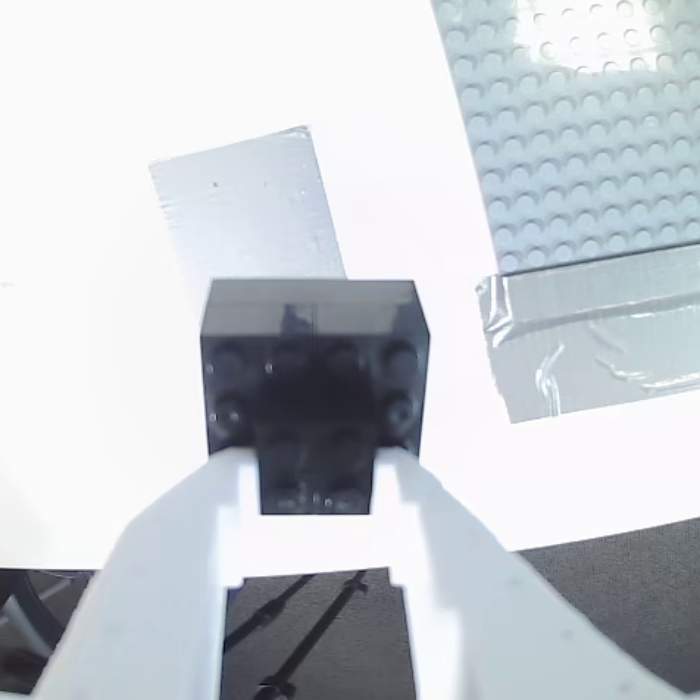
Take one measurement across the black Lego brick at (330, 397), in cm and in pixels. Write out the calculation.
Physical span: about 3.1 cm
Opposite edges: (205, 397), (424, 397)
Apparent span = 424 - 205 = 219 px
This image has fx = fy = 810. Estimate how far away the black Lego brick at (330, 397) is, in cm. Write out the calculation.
Distance = focal length * physical span / apparent span = 810 * 3.1 / 219 = 11.5 cm
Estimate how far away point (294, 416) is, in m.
0.112
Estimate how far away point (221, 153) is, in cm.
23.2
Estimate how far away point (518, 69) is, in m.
0.200
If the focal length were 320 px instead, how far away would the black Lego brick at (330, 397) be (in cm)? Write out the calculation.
Distance = focal length * physical span / apparent span = 320 * 3.1 / 219 = 4.5 cm
